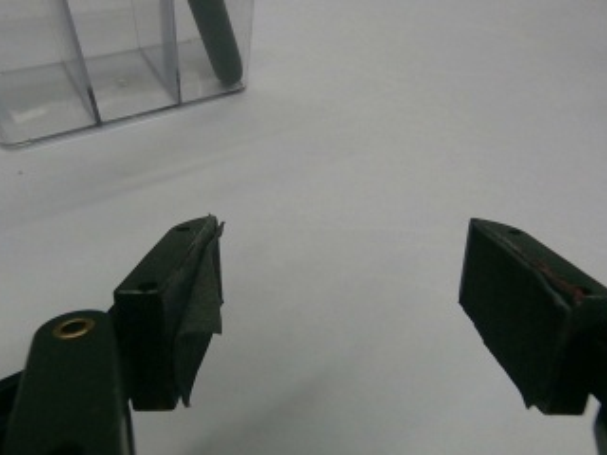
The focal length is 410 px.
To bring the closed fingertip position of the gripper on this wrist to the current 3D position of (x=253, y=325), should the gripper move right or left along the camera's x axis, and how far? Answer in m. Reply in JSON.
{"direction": "left", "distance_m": 0.028}

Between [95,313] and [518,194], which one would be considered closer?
[95,313]

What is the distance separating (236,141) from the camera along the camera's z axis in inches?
8.28

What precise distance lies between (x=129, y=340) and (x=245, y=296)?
0.294 ft

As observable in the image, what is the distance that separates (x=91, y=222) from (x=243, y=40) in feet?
0.385

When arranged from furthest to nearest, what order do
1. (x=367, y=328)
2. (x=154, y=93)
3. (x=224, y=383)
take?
(x=154, y=93) → (x=367, y=328) → (x=224, y=383)

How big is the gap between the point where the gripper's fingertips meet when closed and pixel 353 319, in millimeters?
58

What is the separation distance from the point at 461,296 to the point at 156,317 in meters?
0.071

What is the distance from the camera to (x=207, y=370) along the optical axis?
140mm

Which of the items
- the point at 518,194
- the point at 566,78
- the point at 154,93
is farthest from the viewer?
the point at 566,78

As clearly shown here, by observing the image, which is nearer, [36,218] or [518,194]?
[36,218]

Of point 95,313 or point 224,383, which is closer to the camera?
point 95,313

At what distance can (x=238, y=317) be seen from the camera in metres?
0.153

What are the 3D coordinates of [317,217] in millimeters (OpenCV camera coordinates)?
(7, -5, 189)

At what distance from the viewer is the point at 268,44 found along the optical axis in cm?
27.1

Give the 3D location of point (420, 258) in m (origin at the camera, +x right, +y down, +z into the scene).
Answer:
(0.052, 0.014, 0.185)

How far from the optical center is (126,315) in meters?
0.068

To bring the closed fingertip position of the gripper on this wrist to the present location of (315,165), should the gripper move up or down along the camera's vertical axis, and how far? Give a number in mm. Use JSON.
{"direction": "up", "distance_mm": 38}

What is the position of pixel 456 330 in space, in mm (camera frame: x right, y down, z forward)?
(62, 42, 166)

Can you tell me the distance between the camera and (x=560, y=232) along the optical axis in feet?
0.697

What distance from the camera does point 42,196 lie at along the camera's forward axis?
169 mm

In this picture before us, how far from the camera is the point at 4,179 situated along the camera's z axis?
0.562ft

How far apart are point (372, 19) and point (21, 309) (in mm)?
301

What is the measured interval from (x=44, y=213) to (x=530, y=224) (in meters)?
0.227

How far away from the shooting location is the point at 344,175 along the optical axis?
0.686ft

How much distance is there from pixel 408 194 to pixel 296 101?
3.37 inches

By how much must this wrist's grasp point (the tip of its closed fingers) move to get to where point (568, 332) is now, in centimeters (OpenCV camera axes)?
(3.4, 1.1, -4.5)
